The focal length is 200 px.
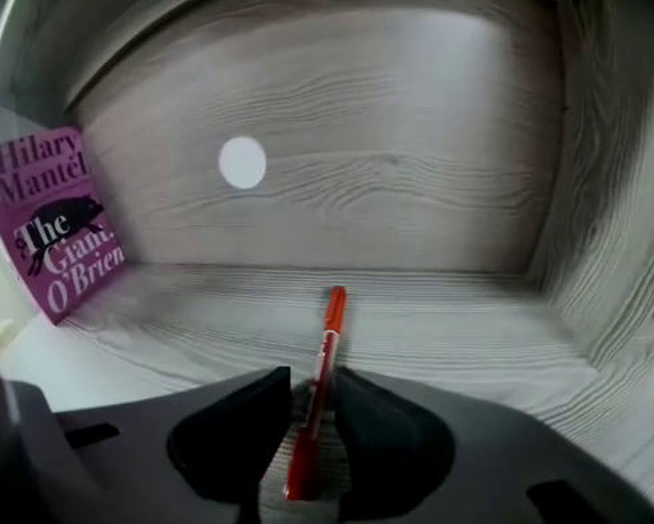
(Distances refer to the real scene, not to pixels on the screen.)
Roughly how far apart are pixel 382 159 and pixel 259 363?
0.589 feet

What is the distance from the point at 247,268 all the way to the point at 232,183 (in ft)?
0.31

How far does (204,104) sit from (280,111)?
75 mm

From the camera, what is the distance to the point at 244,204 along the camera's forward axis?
186 millimetres

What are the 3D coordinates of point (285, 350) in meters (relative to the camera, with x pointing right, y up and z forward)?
(-0.028, -0.061, 0.130)

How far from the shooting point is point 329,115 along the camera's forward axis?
138 mm

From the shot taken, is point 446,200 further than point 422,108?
Yes

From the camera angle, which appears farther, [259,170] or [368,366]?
[259,170]

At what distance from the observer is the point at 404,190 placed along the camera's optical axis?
0.16 m

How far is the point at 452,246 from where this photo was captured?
17.9cm

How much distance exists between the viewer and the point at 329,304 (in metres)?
0.15

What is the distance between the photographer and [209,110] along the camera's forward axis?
0.454 feet

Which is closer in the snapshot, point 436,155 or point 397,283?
point 436,155

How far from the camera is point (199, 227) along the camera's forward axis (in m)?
0.20

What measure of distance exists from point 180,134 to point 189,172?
0.134 feet

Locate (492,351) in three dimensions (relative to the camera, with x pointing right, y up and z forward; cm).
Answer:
(11.8, -6.1, 11.3)

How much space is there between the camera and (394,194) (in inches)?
6.45
